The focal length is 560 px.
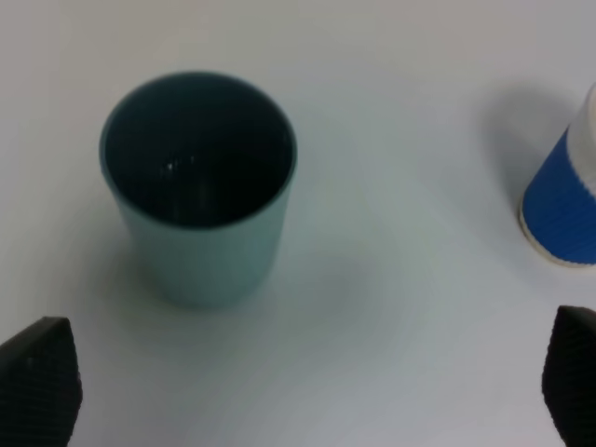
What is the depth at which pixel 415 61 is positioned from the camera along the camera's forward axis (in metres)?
0.368

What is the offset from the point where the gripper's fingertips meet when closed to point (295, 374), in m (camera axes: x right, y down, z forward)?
(-0.005, 0.037, 0.137)

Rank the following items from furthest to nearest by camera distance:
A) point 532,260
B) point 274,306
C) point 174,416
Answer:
point 532,260, point 274,306, point 174,416

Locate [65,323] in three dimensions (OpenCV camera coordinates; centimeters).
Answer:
(-4.6, 1.9, 11.3)

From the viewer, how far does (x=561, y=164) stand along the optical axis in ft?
0.873

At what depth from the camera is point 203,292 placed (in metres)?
0.252

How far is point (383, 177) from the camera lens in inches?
12.55

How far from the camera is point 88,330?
0.258 meters

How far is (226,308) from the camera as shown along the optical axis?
0.885ft

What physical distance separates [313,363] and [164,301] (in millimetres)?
77

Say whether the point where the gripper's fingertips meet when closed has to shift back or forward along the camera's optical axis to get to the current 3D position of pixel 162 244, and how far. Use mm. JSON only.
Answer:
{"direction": "forward", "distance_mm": 92}

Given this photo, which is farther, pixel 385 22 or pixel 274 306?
pixel 385 22

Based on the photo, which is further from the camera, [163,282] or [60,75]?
[60,75]

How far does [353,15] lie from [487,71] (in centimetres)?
9.7

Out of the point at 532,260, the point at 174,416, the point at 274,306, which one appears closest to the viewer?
the point at 174,416

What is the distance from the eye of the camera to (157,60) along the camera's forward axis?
34.1 cm

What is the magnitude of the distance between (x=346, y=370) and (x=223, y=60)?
7.95 inches

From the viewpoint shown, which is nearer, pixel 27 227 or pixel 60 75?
pixel 27 227

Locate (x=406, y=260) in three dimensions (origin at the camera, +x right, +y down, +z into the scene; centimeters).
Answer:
(5.8, 1.7, 29.4)

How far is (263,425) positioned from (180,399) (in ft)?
0.125

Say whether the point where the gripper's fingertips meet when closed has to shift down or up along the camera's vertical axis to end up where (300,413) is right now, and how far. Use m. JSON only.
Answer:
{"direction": "down", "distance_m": 0.051}

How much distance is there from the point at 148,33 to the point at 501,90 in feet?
0.744

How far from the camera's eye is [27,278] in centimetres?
26.6

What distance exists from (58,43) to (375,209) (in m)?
0.212

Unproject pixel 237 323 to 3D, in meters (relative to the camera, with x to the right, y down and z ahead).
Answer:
(-0.027, 0.046, 0.266)

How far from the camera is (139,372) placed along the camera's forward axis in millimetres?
250

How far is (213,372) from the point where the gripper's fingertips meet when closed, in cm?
14.5
